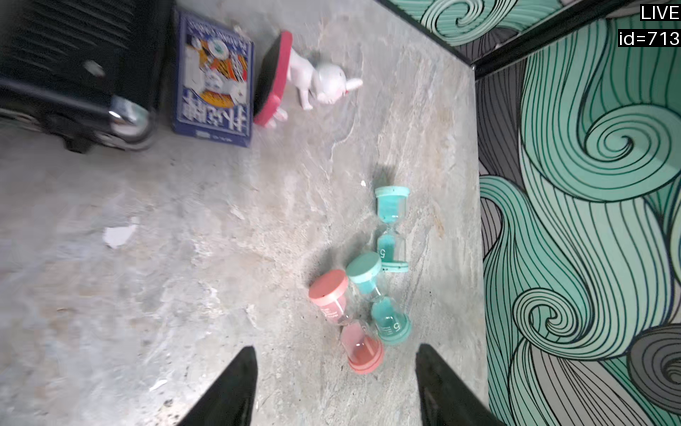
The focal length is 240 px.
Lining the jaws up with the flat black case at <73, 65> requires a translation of 0.138 meters left and 0.098 meters up.
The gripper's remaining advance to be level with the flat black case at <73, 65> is 0.084 meters.
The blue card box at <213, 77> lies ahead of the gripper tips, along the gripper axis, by 0.169 meters.
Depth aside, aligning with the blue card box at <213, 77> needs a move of 0.104 meters left and 0.096 meters up.
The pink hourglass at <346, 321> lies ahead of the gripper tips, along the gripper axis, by 0.126 meters.
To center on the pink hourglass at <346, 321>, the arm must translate right.
